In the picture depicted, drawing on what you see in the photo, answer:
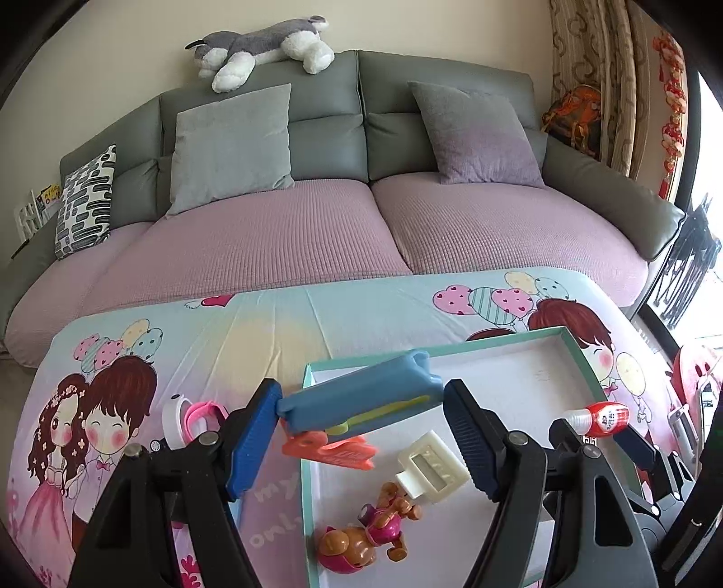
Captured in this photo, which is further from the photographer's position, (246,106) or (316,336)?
(246,106)

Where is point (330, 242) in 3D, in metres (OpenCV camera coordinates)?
(-0.052, -0.122, 0.478)

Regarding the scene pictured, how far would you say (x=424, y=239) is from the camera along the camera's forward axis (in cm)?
49.4

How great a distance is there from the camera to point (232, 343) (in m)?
0.301

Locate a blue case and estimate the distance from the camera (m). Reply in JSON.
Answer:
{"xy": [361, 396], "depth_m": 0.098}

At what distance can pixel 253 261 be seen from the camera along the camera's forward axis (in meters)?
0.441

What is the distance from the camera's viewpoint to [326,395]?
9.9 centimetres

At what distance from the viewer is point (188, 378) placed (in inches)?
10.37

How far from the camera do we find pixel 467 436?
0.276ft

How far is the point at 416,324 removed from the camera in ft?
1.031

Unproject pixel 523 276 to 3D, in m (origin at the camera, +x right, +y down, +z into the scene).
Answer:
(0.253, -0.055, 0.377)

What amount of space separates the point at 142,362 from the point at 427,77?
1096 millimetres

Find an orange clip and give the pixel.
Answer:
(331,448)

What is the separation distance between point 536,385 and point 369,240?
36.1 centimetres

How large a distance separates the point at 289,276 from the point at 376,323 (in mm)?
173

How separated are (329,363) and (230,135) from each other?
746mm

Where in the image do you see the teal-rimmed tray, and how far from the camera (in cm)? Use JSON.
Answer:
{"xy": [497, 340], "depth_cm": 25.7}

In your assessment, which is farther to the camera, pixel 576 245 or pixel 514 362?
pixel 576 245

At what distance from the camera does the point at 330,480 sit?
0.637 feet

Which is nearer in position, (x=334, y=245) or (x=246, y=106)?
(x=334, y=245)

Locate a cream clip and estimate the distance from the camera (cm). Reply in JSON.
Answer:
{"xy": [431, 468], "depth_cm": 17.5}
